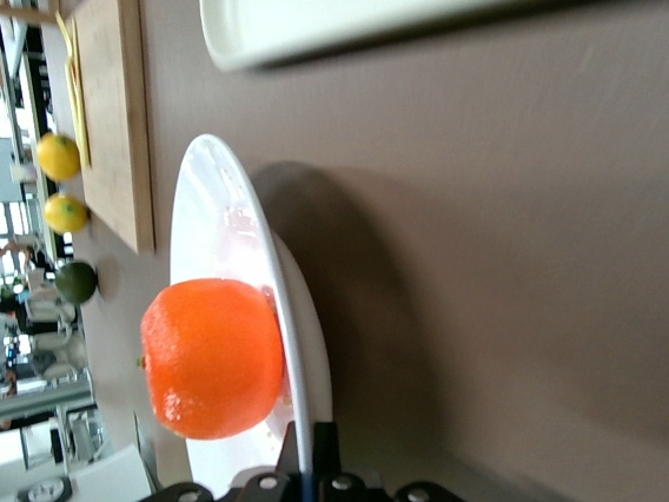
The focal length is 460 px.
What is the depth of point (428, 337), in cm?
15.5
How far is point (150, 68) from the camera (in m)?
0.371
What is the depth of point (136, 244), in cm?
42.8
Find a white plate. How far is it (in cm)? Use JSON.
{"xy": [222, 238], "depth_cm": 24.0}
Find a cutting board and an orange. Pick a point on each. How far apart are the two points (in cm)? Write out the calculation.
Cutting board: pixel (117, 176), depth ≈ 45.5 cm
Orange: pixel (211, 335), depth ≈ 17.2 cm
Gap across the image ≈ 22.1 cm
Depth gap = 45.5 − 17.2 = 28.3 cm
Distance = √(gap across the image² + depth gap²) = √(22.1² + 28.3²) = 35.9 cm
